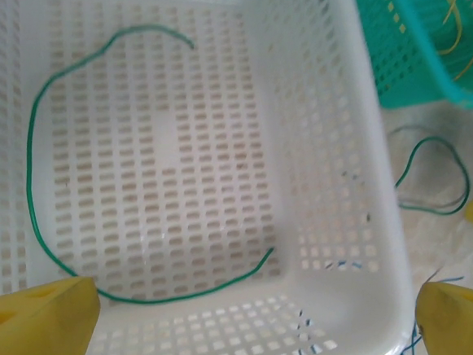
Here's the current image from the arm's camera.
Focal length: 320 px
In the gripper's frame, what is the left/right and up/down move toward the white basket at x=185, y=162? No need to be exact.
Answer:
It's 6 centimetres left and 3 centimetres down.
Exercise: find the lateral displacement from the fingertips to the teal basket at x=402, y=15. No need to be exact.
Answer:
Should be 11 centimetres right.
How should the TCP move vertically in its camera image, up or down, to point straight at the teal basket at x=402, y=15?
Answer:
The gripper should go up.
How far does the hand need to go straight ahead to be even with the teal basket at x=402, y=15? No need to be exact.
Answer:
Around 21 centimetres forward.
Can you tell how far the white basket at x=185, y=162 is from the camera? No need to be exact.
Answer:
Close to 27 centimetres.
